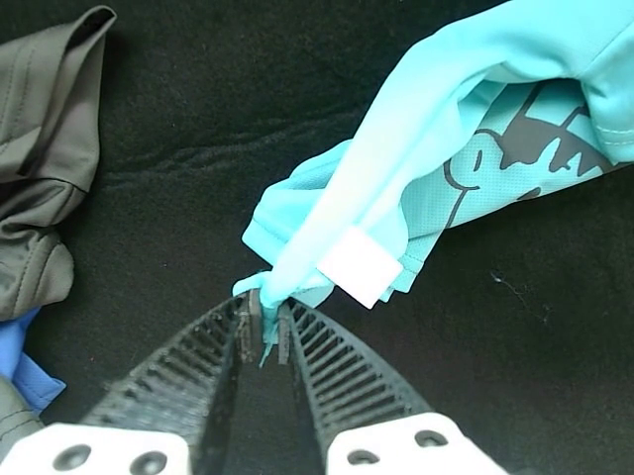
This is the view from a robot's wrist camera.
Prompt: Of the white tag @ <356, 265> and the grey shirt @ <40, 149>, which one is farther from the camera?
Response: The grey shirt.

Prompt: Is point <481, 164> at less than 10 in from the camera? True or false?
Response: True.

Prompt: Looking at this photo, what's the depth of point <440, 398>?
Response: About 9.0 in.

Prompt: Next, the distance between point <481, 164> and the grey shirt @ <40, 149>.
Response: About 7.5 in.

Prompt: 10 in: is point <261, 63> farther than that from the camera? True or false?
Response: False.

